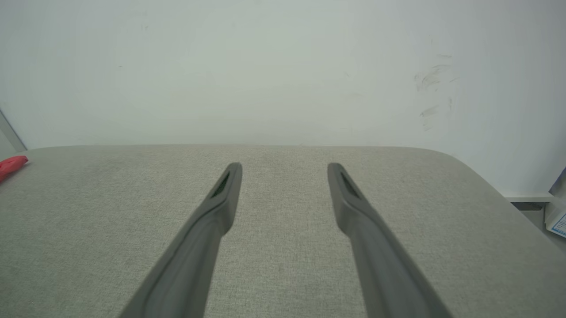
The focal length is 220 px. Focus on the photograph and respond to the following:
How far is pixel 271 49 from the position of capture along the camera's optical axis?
21.28 inches

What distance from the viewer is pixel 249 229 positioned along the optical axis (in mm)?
268

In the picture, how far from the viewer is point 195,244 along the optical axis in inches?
2.66

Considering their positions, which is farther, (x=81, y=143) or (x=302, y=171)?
(x=81, y=143)

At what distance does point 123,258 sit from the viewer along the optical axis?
0.238 meters

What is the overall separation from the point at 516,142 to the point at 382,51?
496 millimetres

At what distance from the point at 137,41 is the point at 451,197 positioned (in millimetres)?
772

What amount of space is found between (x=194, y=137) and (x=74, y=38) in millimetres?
414

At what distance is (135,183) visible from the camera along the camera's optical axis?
1.169 ft

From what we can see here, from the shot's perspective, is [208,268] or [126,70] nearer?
[208,268]

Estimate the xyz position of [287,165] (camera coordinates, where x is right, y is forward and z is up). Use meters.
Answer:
(0.011, 0.394, -0.016)

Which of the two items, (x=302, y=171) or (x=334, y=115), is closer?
(x=302, y=171)

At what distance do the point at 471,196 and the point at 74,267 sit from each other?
0.536m

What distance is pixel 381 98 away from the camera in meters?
0.575

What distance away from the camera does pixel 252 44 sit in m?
0.539

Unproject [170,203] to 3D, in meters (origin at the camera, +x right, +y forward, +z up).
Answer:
(-0.160, 0.309, -0.069)

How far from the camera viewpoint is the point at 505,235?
0.258 metres

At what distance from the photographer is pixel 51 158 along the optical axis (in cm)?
46.7

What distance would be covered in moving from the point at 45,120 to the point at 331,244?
3.280 ft

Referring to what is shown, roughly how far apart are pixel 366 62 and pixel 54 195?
686 millimetres

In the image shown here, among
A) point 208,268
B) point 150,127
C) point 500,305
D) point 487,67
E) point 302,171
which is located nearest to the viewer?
point 208,268

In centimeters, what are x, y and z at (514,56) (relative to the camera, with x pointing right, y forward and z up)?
(57.0, 49.5, 24.6)

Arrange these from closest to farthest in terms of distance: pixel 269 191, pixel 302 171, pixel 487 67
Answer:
pixel 269 191, pixel 302 171, pixel 487 67
